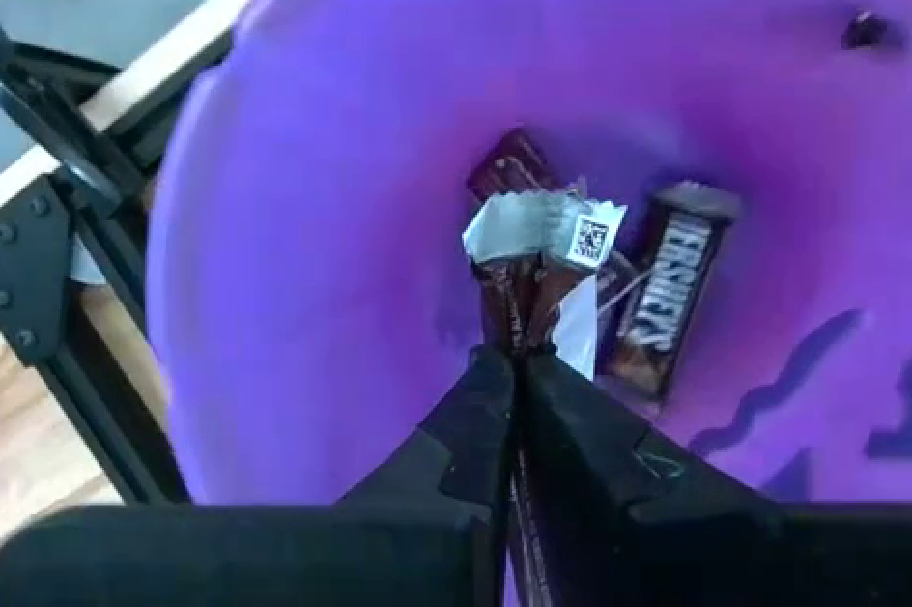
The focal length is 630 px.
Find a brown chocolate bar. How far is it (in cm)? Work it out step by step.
Position in the image: (692, 211)
Edge pixels: (627, 379), (703, 186)
Span in pixels = sqrt((703 - 627)^2 + (379 - 186)^2) = 207 px
Actual span ≈ 7.3 cm
Distance = focal length * actual span / span in pixels = 630 * 7.3 / 207 = 22.2 cm
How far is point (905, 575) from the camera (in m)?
0.036
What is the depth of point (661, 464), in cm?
6.5
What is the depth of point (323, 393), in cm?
17.5
